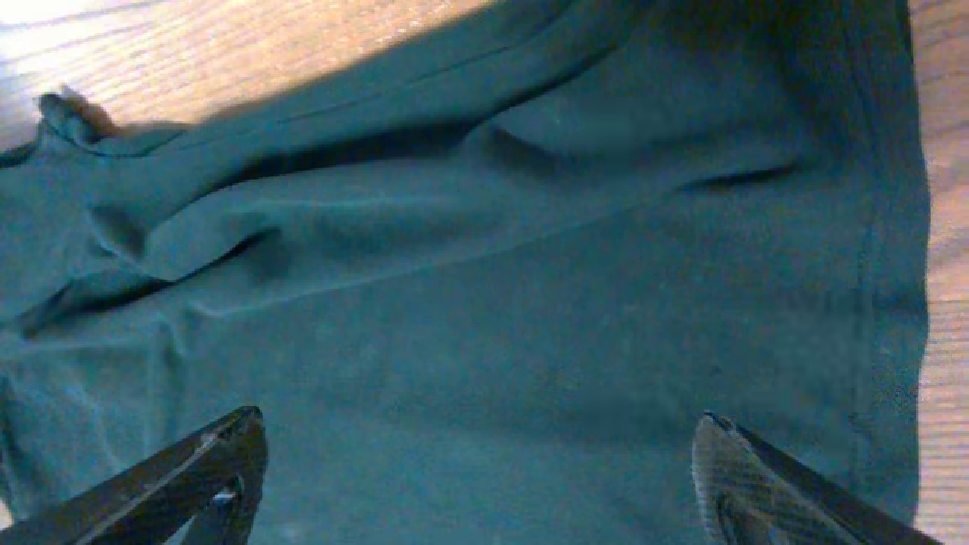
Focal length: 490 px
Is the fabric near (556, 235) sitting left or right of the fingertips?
right
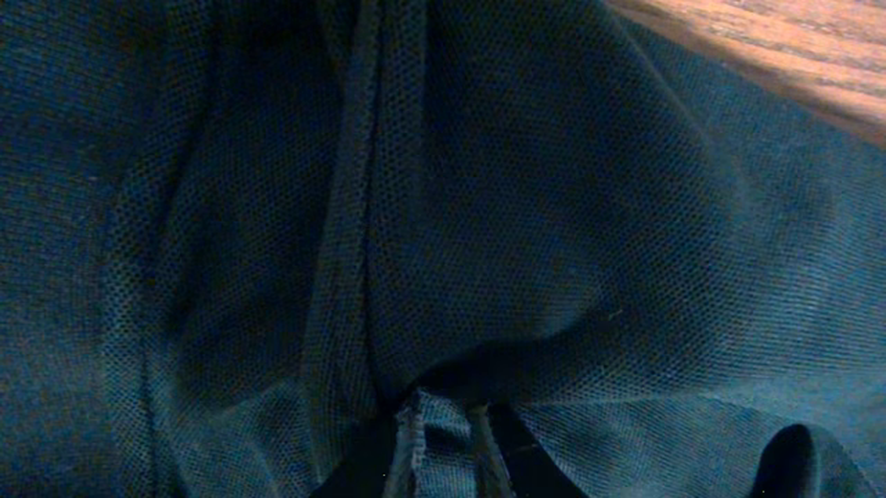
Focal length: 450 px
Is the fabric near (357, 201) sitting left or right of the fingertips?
left
